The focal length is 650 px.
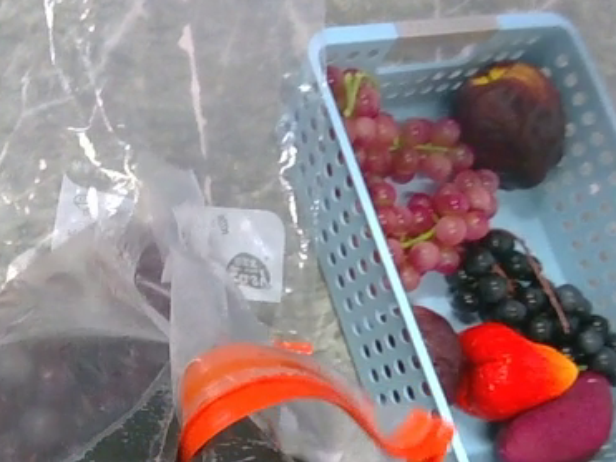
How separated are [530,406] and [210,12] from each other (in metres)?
0.331

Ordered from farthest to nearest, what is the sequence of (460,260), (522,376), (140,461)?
1. (460,260)
2. (522,376)
3. (140,461)

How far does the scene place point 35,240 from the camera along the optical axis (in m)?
0.352

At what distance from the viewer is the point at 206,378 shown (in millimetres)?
125

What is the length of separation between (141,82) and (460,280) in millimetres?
244

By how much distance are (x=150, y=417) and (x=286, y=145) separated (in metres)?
0.337

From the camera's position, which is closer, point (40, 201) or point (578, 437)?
point (40, 201)

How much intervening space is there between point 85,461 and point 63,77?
0.359 meters

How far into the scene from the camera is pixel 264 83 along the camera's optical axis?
1.504 feet

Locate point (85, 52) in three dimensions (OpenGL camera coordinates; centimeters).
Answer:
(-14.1, 11.3, -40.9)

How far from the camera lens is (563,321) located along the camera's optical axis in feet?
1.421

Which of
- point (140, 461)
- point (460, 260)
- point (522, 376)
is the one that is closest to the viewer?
point (140, 461)

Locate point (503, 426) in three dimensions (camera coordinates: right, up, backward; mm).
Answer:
(117, -117, -395)

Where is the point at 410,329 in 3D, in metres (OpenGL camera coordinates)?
(0.052, -0.051, -0.339)

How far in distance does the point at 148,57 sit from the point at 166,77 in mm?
18

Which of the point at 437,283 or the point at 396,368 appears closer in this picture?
the point at 396,368

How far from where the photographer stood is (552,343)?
43.3 centimetres

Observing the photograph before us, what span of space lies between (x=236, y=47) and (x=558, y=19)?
21.7 cm

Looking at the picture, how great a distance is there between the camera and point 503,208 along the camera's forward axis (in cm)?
50.2

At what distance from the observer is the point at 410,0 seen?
54.8 cm

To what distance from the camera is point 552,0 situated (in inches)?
24.46

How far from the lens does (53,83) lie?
39.3 cm

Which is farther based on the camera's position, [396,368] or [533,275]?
[533,275]
